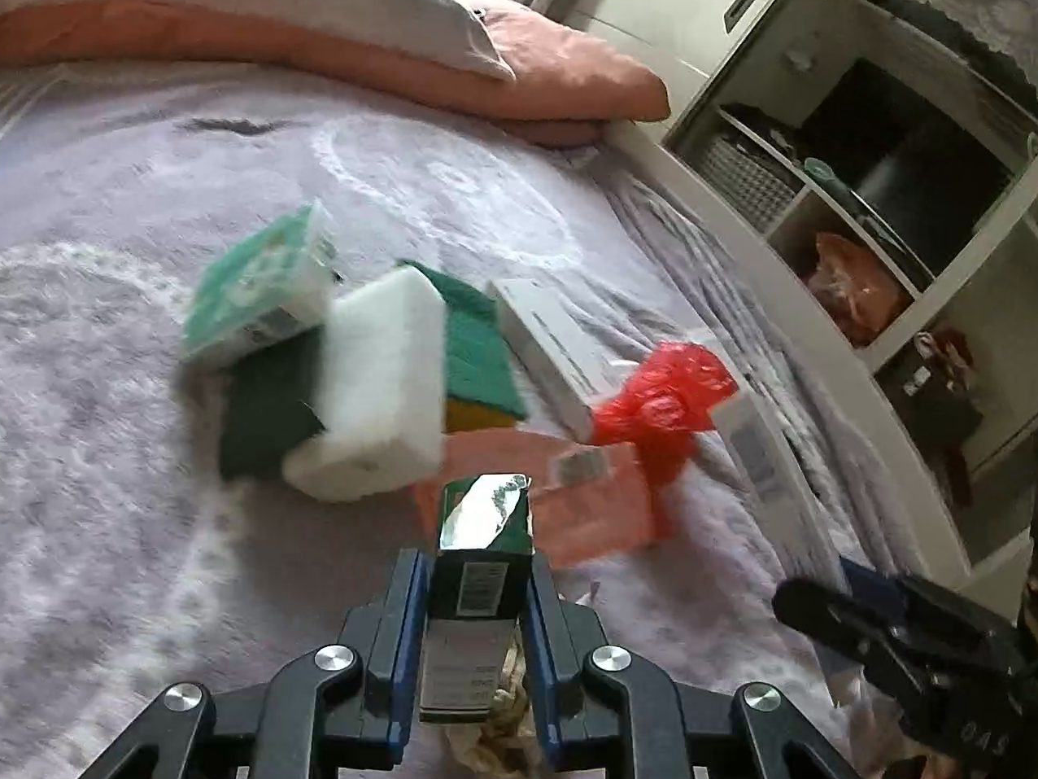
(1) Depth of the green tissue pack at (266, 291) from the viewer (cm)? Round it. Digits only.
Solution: 16
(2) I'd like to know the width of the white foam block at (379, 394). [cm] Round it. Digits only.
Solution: 5
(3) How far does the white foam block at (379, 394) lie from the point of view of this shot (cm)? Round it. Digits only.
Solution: 17
